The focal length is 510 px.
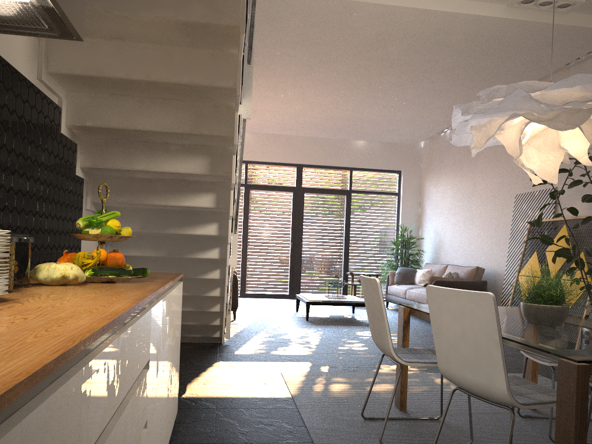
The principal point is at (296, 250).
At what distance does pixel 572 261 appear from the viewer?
20.0 ft

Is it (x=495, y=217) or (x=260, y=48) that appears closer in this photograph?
(x=260, y=48)

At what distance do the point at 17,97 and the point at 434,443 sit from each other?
7.71ft

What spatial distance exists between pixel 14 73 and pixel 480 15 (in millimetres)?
4481

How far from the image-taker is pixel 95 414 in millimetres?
981

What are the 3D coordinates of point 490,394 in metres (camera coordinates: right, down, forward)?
(0.81, 0.60, 2.13)

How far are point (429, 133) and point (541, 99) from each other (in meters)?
7.80

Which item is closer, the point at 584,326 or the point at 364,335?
the point at 584,326

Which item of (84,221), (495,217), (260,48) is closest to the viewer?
(84,221)

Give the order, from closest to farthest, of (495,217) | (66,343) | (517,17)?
1. (66,343)
2. (517,17)
3. (495,217)

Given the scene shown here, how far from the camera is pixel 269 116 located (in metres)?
9.14

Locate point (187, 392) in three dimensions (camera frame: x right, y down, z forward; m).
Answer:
(-0.78, 1.02, 3.68)

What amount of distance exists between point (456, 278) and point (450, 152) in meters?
3.02

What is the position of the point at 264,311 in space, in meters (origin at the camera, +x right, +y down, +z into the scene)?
(-0.53, 1.03, 8.57)

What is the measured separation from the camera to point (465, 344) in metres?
2.19

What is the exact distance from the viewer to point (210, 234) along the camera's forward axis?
3579 mm

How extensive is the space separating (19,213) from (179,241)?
69.7 inches

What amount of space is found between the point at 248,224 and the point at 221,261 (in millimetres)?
6746

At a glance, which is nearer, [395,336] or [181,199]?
[181,199]

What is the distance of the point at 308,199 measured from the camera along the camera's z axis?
1114 cm

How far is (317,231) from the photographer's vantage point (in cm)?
1117

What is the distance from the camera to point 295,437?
2881mm

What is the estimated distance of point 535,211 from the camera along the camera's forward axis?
707cm
